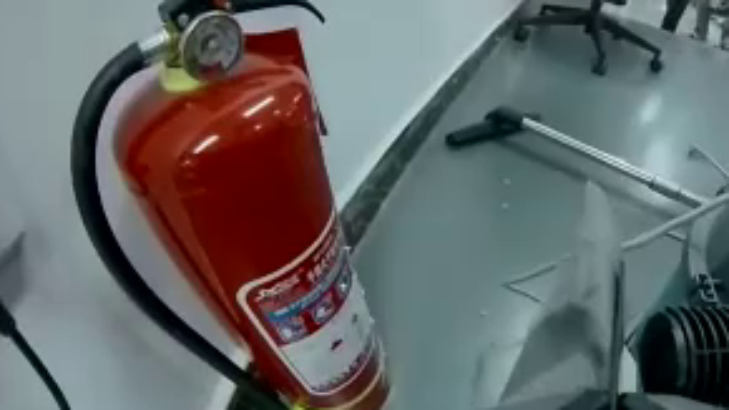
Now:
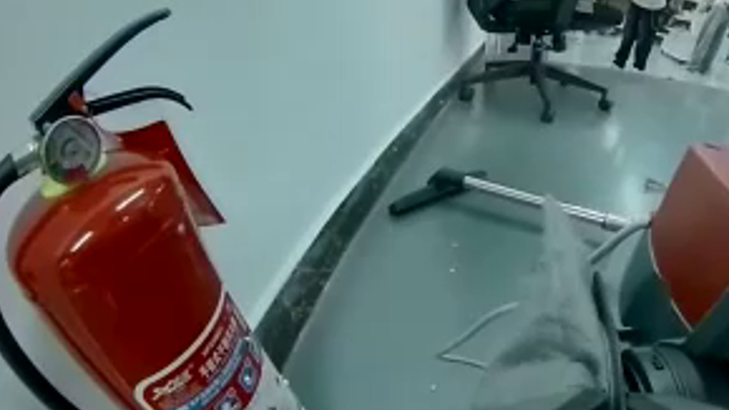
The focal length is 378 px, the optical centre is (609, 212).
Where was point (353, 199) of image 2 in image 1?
[415, 125]
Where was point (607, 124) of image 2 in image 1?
[655, 85]
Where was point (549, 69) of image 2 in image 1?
[605, 21]
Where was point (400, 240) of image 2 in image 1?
[455, 170]
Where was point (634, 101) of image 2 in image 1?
[684, 67]
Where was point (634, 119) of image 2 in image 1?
[683, 85]
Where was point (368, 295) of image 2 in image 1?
[423, 220]
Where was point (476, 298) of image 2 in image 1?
[526, 236]
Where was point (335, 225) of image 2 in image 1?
[398, 148]
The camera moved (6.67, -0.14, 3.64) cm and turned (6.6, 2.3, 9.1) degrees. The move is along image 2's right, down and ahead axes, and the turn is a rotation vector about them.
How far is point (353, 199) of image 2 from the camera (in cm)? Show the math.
In image 1: (415, 125)
Lens distortion: too large to triangulate
Depth by eye: about 66.3 cm
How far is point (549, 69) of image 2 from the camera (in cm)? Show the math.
In image 1: (605, 21)
Lens distortion: too large to triangulate
Depth by eye: about 158.2 cm
